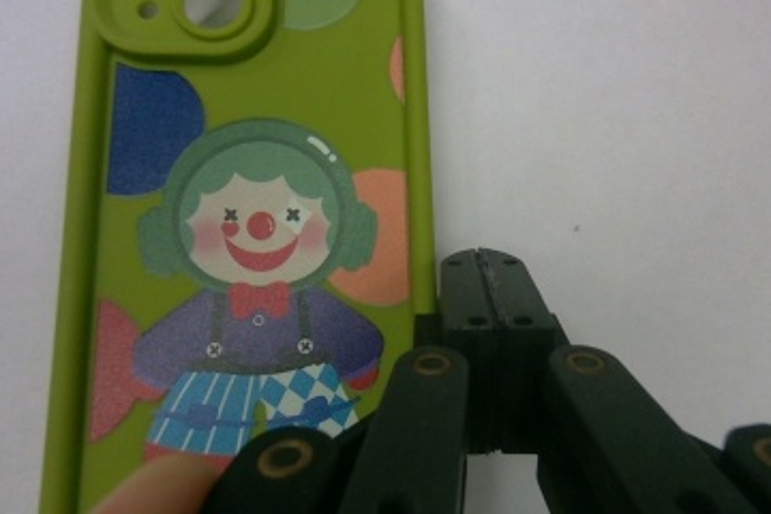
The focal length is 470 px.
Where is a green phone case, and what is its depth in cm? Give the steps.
Pixel: (247, 283)
Edges: (63, 255), (431, 255)
Size in pixels = 431 - 63 = 368 px
Physical size: about 7.8 cm
Depth = focal length * physical size / size in pixels = 470 * 7.8 / 368 = 10.0 cm
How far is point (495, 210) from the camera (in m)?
0.119
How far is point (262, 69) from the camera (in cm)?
10.7
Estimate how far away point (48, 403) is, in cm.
9.7
